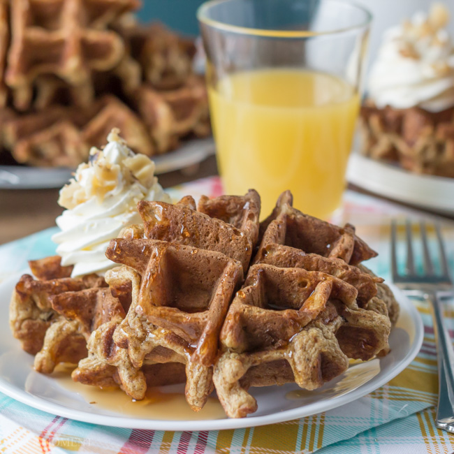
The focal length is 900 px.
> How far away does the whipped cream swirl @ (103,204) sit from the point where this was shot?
0.372 m.
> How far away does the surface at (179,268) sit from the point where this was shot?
0.328 m.
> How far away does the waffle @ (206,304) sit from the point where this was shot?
0.330 m.
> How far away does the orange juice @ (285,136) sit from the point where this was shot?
0.520 m.
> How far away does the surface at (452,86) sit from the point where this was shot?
0.607 m.
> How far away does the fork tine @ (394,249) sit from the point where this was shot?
0.478 m.
